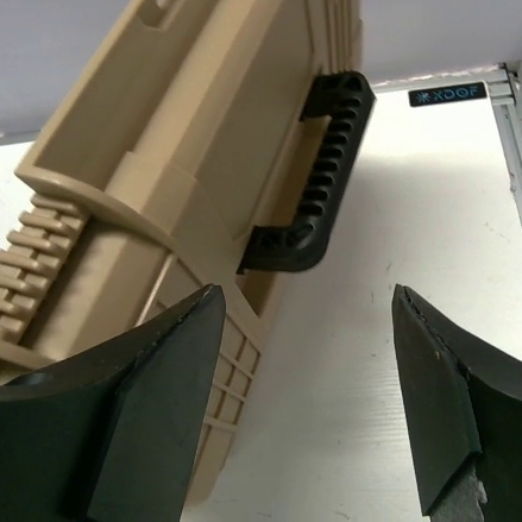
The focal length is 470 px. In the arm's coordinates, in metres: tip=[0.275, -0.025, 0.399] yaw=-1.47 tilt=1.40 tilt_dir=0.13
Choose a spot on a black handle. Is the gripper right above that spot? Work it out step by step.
Black handle: pixel (294, 247)
Going straight down, the gripper lands at: (384, 440)
Gap right in the image ≈ -0.020 m
Gap up in the image ≈ 0.051 m
Image right, in the arm's axes = (cos(yaw), sin(yaw)) = (cos(-1.47), sin(-1.47)) = (0.101, -0.995)
Image up, in the arm's axes = (-sin(yaw), cos(yaw)) = (0.995, 0.101)
Move = gap right × image right + gap up × image up = -0.020 × (0.101, -0.995) + 0.051 × (0.995, 0.101) = (0.049, 0.025) m
Target = tip + move = (0.275, -0.025) + (0.049, 0.025) = (0.324, 0.000) m
Length of the move = √(0.049² + 0.025²) = 0.055 m
Lined up (within 0.02 m)? 0.055 ≥ 0.02, so no
